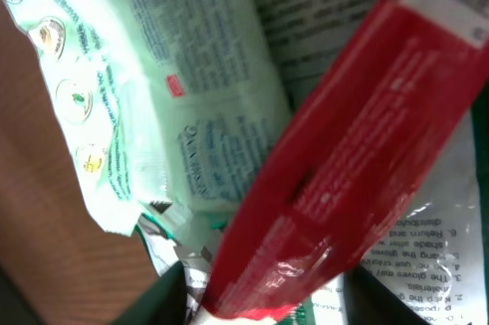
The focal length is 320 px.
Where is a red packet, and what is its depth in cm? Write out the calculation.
Pixel: (359, 146)
Edges: (304, 105), (421, 180)
Span in pixels = √((421 - 304)² + (180 - 105)²) = 139 px
Actual span ≈ 2.8 cm
Distance = focal length × actual span / span in pixels = 320 × 2.8 / 139 = 6.4 cm
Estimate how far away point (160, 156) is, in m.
0.084
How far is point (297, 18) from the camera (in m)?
0.075
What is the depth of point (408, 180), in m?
0.063
